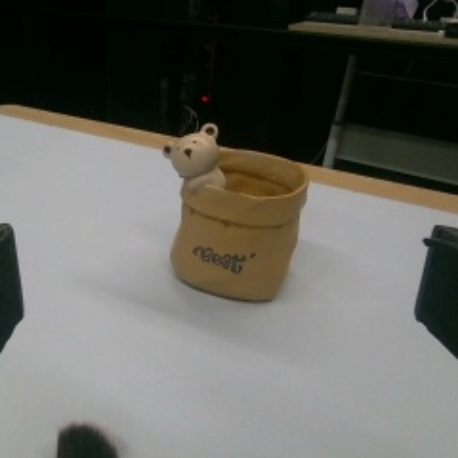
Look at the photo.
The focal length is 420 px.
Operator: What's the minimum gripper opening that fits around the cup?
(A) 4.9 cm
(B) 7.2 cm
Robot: (B) 7.2 cm
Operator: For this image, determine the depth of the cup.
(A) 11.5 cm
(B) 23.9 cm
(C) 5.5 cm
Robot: (B) 23.9 cm
